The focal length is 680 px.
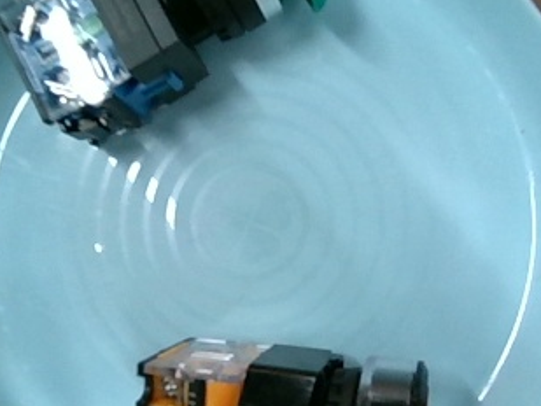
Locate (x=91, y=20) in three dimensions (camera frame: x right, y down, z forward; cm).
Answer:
(-4.3, -4.4, 17.0)

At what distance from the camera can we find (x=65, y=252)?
0.631ft

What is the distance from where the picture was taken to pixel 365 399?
0.148 metres

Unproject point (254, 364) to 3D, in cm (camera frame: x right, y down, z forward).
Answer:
(-0.4, 3.8, 15.7)

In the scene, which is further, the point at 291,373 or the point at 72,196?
the point at 72,196

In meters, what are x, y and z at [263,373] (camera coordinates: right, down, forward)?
(-0.002, 0.040, 0.155)

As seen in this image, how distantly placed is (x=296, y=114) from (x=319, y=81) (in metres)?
0.011

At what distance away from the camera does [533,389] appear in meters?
0.165

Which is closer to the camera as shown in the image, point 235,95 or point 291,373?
point 291,373

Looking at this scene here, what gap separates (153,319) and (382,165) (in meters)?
0.076

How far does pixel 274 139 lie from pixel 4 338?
0.093 meters

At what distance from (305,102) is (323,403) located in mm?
82

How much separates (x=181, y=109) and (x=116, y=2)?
0.035 m

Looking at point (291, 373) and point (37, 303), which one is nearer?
point (291, 373)

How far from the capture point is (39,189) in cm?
19.4

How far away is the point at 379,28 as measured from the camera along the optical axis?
188 millimetres

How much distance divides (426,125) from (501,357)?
0.216ft

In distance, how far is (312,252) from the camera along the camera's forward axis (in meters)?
0.186

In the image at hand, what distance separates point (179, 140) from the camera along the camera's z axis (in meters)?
0.192

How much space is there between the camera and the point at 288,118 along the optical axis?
0.190 meters

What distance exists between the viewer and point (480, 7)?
178 millimetres
